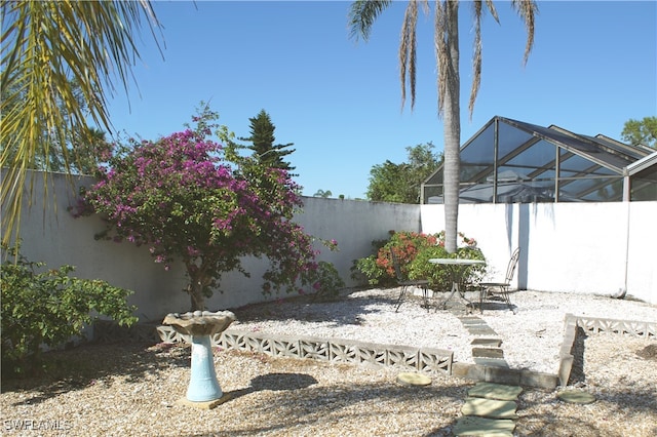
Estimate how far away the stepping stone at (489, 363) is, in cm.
503.9
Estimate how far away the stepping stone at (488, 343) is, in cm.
596.1
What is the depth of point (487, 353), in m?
5.402
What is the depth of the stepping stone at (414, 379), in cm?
466.4
